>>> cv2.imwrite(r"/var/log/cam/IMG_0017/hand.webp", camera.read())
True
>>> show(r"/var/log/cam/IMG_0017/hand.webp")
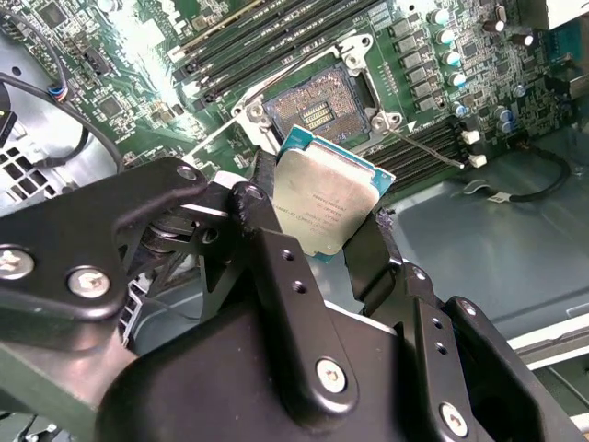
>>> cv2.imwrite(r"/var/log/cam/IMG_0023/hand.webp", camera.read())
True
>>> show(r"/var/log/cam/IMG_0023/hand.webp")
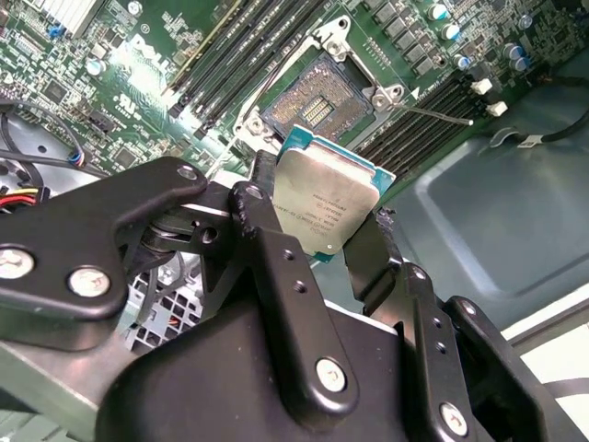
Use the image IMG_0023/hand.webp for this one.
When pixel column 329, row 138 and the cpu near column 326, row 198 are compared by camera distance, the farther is pixel column 329, row 138.
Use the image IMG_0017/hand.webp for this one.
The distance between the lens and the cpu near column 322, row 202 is 14.5 centimeters.
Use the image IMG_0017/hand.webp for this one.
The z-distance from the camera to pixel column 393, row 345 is 8.6 centimeters.
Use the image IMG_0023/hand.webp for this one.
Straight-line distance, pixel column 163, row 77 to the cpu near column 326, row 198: 15.7 centimeters.
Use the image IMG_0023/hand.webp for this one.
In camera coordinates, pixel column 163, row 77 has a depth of 23.4 centimeters.
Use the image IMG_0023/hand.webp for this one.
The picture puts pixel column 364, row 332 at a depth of 8.6 centimeters.
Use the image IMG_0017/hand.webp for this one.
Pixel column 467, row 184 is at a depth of 27.1 centimeters.
